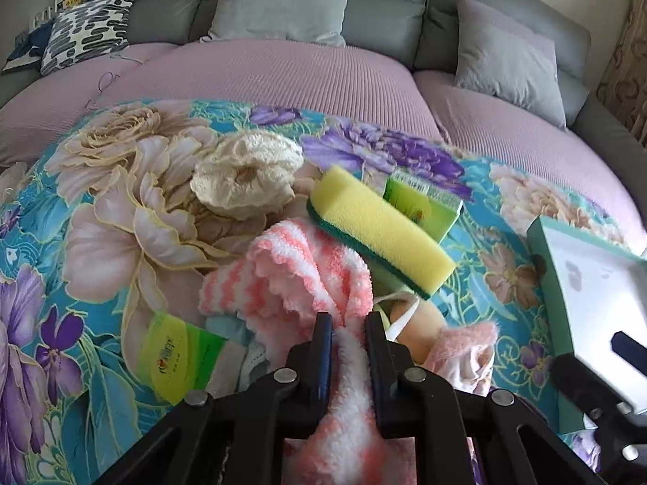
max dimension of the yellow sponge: 8.7 cm
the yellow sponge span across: 3.0 cm
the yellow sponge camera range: 15.0 cm
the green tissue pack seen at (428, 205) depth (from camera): 22.3 cm
